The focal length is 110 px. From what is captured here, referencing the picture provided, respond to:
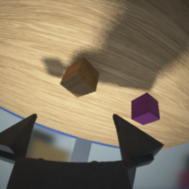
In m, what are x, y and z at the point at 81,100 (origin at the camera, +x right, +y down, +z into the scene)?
(-0.026, 0.012, 0.214)

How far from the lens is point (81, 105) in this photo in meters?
0.232

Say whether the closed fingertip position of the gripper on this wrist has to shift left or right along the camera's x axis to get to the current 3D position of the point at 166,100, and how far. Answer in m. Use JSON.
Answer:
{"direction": "right", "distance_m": 0.150}

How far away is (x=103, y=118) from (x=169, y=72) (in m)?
0.187

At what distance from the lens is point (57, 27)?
99mm

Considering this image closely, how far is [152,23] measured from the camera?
0.262 ft

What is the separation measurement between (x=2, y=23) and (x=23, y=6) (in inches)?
1.95

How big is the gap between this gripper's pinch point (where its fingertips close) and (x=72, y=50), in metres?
0.078

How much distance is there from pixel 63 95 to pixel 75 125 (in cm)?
17.1

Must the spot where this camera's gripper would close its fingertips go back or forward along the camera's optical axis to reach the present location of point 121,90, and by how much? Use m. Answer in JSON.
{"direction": "forward", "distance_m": 0.051}

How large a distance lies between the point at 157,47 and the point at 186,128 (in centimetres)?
31.0

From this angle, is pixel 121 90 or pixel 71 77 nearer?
pixel 71 77

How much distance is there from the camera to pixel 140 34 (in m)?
0.093

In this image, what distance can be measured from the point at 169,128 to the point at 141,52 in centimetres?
27.1

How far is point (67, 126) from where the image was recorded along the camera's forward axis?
38.0 cm

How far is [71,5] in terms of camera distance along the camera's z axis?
7.8cm

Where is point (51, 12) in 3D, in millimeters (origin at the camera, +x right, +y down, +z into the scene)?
(-42, -85, 84)

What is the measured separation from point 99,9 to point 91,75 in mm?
75

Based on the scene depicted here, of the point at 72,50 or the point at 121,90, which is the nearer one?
the point at 72,50

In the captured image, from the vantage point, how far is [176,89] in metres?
0.142

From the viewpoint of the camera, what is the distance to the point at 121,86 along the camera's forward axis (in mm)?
161

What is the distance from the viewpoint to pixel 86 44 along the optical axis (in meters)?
0.114

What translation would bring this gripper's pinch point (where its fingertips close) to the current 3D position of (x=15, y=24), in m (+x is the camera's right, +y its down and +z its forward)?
(-0.074, -0.115, -0.026)

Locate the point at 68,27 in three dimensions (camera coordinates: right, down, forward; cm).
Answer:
(-2.6, -7.1, 9.8)
